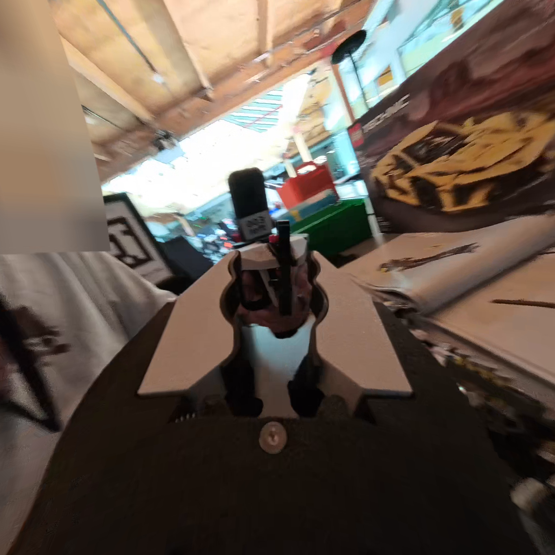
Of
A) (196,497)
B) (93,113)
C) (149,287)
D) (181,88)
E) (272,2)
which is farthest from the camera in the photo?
(181,88)

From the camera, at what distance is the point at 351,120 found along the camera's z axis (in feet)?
15.89

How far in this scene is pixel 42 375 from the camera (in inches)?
9.63

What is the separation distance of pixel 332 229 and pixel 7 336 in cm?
57.5

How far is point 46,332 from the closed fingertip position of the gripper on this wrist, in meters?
0.30

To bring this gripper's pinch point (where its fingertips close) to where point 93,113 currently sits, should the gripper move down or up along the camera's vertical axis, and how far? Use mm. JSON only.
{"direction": "up", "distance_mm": 2632}

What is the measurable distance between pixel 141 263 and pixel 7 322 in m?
0.48

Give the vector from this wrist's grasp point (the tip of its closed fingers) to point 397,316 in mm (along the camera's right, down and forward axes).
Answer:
(136, 59, 110)

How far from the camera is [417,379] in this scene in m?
0.07

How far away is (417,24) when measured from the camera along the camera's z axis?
3.99 meters

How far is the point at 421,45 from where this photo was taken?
4.25m

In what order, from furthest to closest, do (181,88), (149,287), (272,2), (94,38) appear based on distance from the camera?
(181,88) > (272,2) > (94,38) > (149,287)

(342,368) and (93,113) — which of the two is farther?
(93,113)

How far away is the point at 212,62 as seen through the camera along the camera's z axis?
13.106 ft

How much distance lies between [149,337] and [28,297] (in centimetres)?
31.7

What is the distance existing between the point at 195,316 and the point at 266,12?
4851 mm

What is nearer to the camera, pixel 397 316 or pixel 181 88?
pixel 397 316

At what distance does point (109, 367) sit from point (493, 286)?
340 millimetres

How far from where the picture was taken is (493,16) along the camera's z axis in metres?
0.25

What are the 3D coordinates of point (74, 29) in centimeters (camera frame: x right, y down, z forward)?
(-222.7, -272.5, 255.7)

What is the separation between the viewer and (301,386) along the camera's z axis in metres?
0.25

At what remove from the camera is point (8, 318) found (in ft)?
0.81

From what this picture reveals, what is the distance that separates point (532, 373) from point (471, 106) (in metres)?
0.33

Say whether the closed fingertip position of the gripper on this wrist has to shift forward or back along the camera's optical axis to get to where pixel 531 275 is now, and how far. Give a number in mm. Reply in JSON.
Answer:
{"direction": "forward", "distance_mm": 90}

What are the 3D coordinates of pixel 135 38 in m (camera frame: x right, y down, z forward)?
(-1.821, -3.072, 2.991)

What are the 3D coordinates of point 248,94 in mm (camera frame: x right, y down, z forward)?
(-581, -3654, 4653)

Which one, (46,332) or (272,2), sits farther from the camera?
(272,2)
